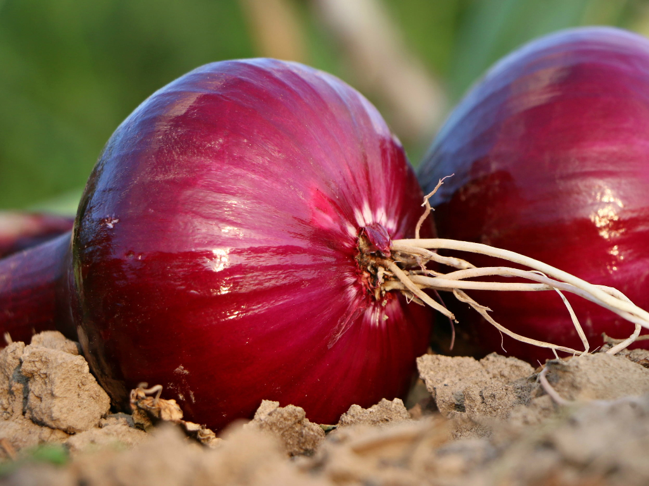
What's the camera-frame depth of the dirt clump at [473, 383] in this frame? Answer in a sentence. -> The depth is 0.165 meters.
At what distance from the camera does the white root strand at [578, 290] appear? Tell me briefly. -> Depth: 0.152 meters.
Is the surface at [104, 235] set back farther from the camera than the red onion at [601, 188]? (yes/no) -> no
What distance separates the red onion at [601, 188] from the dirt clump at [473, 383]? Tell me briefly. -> 0.048 meters
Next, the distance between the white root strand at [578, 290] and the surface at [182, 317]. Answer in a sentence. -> That's roughly 0.070 meters.
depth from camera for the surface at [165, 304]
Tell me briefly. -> Close to 0.143 meters.
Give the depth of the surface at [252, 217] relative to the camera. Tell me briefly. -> Maybe 0.147 meters.
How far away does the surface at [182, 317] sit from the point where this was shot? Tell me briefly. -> Roughly 0.144 meters.
